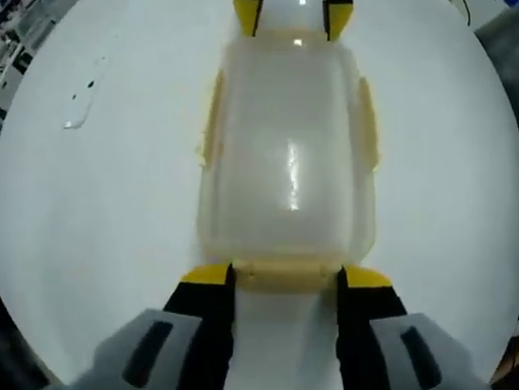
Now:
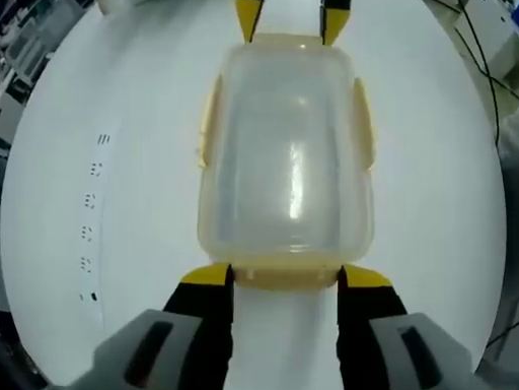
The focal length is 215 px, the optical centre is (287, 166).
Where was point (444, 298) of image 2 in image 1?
[446, 77]
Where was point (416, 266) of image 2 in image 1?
[401, 37]
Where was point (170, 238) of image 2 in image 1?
[191, 13]
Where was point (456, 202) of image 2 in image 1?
[426, 21]
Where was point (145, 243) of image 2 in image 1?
[166, 23]
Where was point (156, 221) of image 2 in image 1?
[181, 10]
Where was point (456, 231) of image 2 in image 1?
[433, 35]
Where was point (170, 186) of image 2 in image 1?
out of view
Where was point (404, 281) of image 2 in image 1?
[394, 42]
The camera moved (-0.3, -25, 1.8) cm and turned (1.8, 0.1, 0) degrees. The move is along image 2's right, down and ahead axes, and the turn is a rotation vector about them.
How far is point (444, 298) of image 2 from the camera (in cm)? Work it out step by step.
In image 1: (446, 77)
Lens distortion: too large to triangulate
Depth ≈ 16.3 cm
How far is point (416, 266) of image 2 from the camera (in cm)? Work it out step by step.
In image 1: (401, 37)
Lens distortion: too large to triangulate
Depth ≈ 17.8 cm
